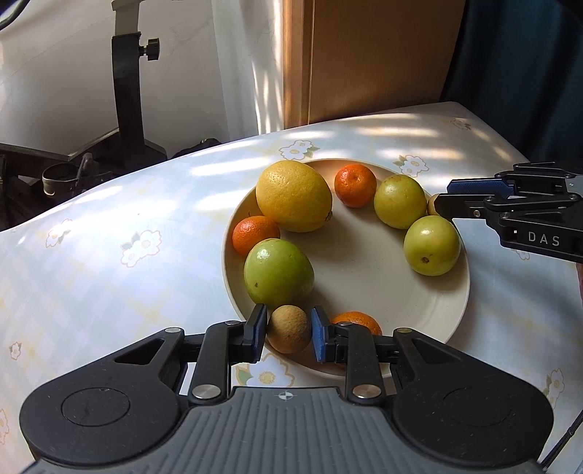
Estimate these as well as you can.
### Provide the 3D position vector of the large yellow citrus in the camera's frame, axes x right, y down, z forward, in centimetres.
(0.5, -3.6, 19.4)

